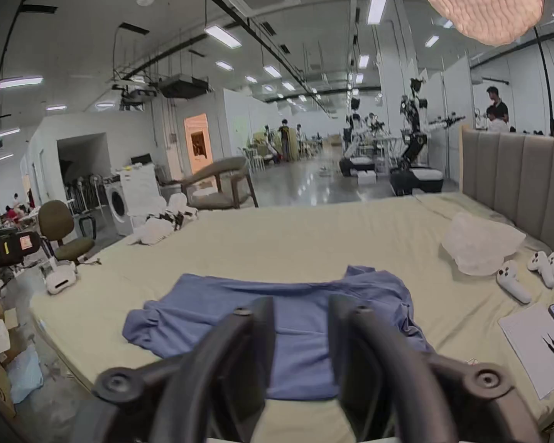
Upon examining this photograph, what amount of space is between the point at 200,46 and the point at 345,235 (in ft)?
26.99

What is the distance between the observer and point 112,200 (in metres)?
2.54

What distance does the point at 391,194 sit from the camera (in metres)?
2.68

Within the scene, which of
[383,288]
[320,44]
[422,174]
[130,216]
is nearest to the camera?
[383,288]

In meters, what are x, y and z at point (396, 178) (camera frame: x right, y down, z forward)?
(1.488, -0.521, 2.421)

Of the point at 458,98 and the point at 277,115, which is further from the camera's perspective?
the point at 277,115

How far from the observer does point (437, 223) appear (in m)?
0.71

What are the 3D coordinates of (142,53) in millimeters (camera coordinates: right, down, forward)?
(-5101, -5780, 5402)

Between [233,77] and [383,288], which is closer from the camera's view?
[383,288]

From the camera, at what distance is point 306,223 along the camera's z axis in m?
0.96

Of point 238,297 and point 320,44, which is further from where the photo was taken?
point 320,44

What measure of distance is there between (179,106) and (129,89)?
2.04m

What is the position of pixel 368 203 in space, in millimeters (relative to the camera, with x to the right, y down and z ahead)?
(476, -91, 1072)

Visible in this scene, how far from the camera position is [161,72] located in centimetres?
605.4

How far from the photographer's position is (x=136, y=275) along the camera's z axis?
72.6cm

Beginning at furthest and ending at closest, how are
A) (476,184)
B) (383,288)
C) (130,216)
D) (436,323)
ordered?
(130,216) > (476,184) > (383,288) > (436,323)

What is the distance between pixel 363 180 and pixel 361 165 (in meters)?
0.55

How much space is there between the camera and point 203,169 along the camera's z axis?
6.835 feet

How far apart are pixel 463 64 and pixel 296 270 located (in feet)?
10.13

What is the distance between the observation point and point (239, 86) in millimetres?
7214

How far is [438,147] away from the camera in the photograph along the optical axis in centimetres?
302.0

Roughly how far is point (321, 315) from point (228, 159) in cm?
194.0

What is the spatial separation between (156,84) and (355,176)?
709.8 cm
